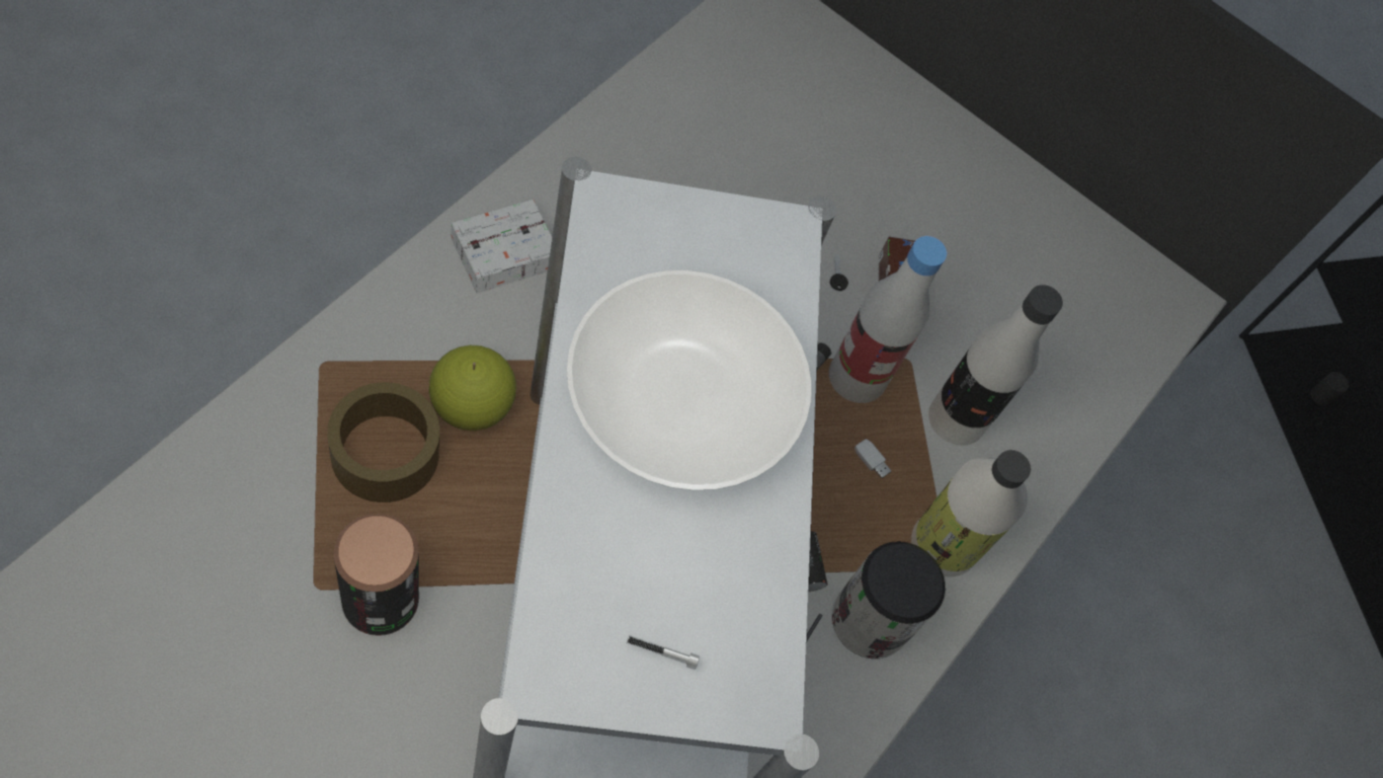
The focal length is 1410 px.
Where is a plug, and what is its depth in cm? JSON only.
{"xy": [872, 458], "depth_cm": 136.3}
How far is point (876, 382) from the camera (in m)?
1.361
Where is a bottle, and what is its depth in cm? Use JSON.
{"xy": [993, 370], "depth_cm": 127.2}
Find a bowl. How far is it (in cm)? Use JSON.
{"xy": [689, 379], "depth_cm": 95.8}
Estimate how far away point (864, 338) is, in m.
1.307
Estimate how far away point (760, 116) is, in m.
1.546
